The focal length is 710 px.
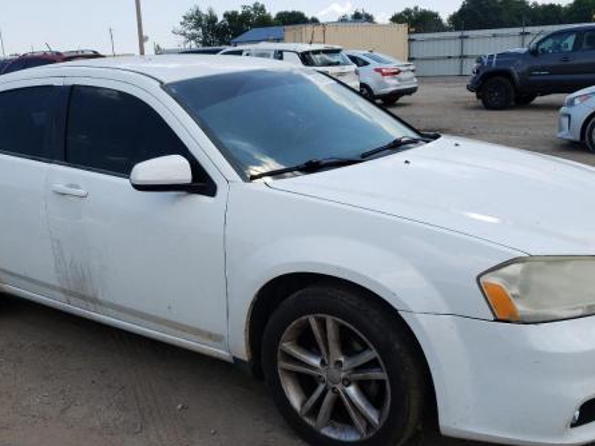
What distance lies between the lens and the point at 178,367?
392cm

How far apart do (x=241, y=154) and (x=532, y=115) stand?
1366 cm

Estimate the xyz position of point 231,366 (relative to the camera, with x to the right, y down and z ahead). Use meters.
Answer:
(-0.37, 0.80, 3.91)

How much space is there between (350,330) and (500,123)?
12.2 metres

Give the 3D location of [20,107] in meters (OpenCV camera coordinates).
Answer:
(-1.60, -0.67, 4.11)

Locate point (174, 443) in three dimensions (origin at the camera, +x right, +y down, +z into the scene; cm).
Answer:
(-56, 100, 315)

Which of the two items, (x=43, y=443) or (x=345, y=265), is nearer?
(x=345, y=265)

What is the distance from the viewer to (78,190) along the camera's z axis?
3.59 meters

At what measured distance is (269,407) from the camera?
3.44m

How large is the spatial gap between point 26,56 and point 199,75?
18.2 m

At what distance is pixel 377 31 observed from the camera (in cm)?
3782

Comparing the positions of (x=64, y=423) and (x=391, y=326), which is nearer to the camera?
(x=391, y=326)

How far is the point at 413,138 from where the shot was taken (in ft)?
12.8

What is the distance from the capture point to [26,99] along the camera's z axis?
13.4ft

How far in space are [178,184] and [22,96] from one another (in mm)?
1610

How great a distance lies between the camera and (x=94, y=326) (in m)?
4.54

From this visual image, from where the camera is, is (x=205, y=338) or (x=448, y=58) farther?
(x=448, y=58)

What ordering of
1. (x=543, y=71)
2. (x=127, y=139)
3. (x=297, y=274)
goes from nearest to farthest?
(x=297, y=274), (x=127, y=139), (x=543, y=71)

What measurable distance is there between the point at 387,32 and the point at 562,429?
37198 millimetres

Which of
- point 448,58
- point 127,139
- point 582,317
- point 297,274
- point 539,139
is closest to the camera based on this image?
point 582,317

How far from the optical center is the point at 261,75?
3872 mm

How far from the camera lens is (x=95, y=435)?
3245 mm

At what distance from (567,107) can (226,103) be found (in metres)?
7.98
